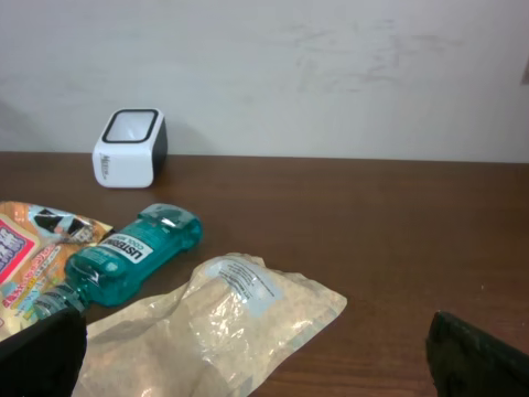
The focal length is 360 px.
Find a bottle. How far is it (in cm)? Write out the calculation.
Pixel: (109, 268)
Opposite edges: (37, 316), (196, 216)
Apparent size = sqrt((196 - 37)^2 + (316 - 216)^2) = 188 px
Actual size: about 17.3 cm
Distance = focal length * actual size / apparent size = 360 * 17.3 / 188 = 33.1 cm
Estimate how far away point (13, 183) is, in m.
0.57
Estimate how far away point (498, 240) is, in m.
0.41
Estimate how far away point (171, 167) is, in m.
0.61
